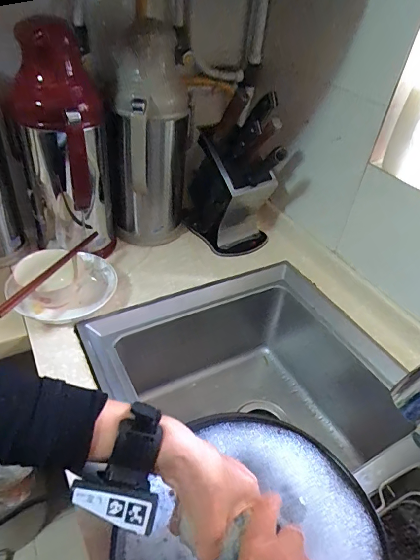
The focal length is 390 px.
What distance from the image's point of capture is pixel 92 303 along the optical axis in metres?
0.706

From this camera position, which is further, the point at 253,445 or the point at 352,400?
the point at 352,400

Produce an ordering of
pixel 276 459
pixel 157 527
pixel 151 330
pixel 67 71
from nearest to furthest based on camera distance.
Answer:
pixel 157 527 < pixel 276 459 < pixel 67 71 < pixel 151 330

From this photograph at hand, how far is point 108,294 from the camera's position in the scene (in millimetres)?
720

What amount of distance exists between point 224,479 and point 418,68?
65.0 centimetres

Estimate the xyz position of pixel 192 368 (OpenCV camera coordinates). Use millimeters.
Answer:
(-38, 192, 847)

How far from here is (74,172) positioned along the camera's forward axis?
33.19 inches

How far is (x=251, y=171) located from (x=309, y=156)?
0.156 m

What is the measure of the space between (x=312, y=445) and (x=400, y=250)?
1.581 feet

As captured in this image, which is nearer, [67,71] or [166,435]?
[166,435]

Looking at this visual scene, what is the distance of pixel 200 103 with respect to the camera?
910 mm

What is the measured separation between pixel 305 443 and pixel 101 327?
386 mm

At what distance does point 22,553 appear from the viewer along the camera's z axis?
118.1 centimetres

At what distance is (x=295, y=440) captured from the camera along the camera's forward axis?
18.83 inches

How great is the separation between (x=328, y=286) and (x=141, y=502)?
0.606m

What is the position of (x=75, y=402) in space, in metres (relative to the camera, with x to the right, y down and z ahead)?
(-0.110, 0.100, 0.322)

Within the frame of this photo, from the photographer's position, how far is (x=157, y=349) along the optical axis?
75.8 centimetres

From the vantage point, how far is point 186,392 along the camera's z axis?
0.832 meters

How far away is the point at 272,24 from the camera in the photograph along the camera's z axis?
2.803ft

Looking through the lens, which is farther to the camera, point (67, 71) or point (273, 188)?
point (273, 188)

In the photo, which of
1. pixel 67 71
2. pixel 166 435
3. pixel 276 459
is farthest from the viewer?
pixel 67 71

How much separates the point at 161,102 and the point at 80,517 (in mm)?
1236

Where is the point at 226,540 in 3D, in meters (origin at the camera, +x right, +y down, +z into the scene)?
(0.014, 0.222, 0.335)
